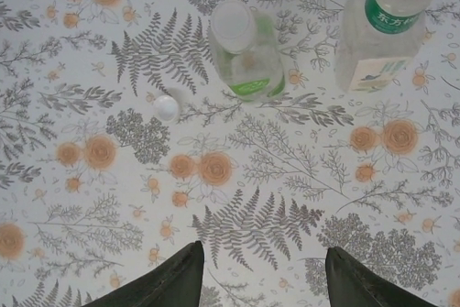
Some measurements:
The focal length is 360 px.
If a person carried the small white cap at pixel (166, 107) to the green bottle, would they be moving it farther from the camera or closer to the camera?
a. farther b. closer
b
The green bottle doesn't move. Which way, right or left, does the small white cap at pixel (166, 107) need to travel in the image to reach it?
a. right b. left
a
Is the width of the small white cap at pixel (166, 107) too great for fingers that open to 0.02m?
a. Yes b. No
a
